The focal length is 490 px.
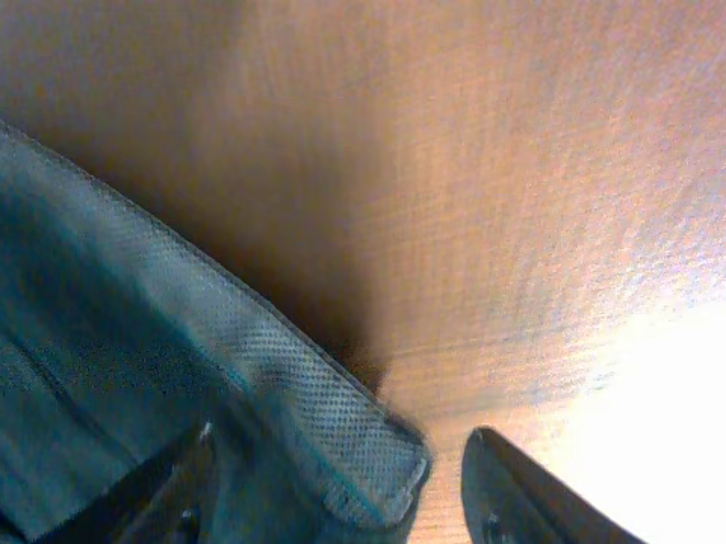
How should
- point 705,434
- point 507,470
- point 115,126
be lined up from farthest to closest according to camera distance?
1. point 115,126
2. point 705,434
3. point 507,470

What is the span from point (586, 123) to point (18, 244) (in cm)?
19.7

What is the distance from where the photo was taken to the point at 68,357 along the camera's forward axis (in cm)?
17.8

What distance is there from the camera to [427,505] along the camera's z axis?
0.15m

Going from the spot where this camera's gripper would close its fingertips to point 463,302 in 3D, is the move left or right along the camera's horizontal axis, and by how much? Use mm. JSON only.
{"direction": "right", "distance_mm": 34}

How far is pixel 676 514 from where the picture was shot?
137mm

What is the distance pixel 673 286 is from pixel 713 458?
1.85 inches

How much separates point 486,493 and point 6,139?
19.9 cm

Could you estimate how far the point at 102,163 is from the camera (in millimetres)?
172

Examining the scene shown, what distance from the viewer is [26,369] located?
185 mm

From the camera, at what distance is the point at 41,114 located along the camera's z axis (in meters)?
0.18

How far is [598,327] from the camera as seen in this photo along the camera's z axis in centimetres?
13.8

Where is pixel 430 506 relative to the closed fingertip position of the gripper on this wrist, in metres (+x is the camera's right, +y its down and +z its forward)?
(0.026, 0.039, 0.058)

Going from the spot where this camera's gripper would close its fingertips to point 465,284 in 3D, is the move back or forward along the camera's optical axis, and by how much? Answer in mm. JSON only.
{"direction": "forward", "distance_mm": 51}

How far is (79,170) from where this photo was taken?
0.17 m

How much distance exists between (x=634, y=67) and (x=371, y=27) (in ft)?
0.24

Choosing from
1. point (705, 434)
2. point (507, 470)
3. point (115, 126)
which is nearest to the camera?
point (507, 470)

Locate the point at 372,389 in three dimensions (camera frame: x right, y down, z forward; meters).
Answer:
(0.003, 0.037, 0.155)

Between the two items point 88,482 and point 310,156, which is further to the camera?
point 88,482

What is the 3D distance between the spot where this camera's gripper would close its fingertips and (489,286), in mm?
71

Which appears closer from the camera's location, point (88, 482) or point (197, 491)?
point (197, 491)

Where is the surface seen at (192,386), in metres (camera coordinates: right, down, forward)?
(-0.057, 0.038, 0.162)

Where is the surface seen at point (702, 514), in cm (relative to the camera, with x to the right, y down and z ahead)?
(9.1, 6.5, 13.5)

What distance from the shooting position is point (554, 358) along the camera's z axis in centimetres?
14.1

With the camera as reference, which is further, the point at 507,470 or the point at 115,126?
the point at 115,126
